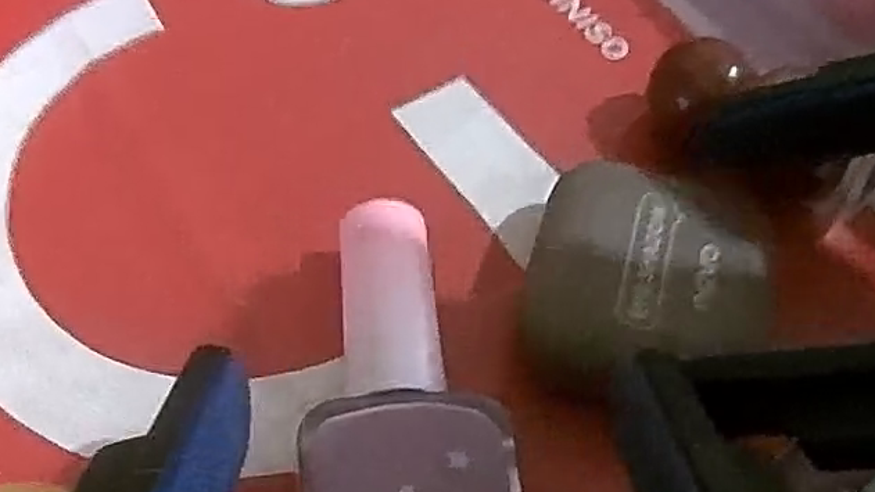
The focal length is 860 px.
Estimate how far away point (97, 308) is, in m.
0.156
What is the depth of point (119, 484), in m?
0.085
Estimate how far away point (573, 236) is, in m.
0.155
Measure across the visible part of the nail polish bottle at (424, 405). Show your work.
Real size ~ 2.9 cm
Opposite edges: (304, 414), (494, 401)
Apparent size = sqrt((494 - 304)**2 + (414 - 401)**2) = 190 px
